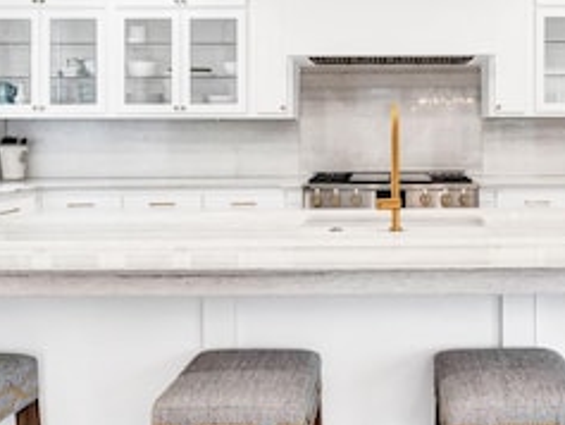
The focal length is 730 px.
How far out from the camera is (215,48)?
4.84 meters

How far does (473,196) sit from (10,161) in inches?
122

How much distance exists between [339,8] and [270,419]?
3269 mm

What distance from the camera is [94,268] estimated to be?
1.61 metres

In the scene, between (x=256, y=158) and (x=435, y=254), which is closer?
(x=435, y=254)

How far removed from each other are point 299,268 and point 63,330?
766 millimetres

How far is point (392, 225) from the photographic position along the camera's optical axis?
2156 millimetres

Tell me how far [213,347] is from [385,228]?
2.02ft

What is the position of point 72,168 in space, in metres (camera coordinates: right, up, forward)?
(-1.42, 0.33, 5.43)

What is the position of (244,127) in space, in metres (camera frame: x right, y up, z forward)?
(-0.24, 0.61, 5.22)

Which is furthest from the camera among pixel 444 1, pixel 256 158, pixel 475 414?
pixel 256 158

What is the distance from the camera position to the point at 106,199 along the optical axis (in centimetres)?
493

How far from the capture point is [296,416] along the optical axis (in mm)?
1516

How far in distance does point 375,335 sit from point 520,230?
20.6 inches

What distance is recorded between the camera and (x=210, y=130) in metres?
5.26

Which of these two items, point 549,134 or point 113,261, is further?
point 549,134

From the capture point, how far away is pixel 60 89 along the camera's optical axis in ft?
16.5

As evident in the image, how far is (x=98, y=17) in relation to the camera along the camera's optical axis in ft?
16.1

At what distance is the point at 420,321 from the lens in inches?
73.8

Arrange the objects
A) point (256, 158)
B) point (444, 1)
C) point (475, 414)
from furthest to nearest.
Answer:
point (256, 158) > point (444, 1) > point (475, 414)

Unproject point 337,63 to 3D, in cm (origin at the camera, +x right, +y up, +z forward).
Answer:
(37, 99, 477)

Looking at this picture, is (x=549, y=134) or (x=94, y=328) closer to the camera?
(x=94, y=328)

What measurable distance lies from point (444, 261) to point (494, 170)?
3.58 meters
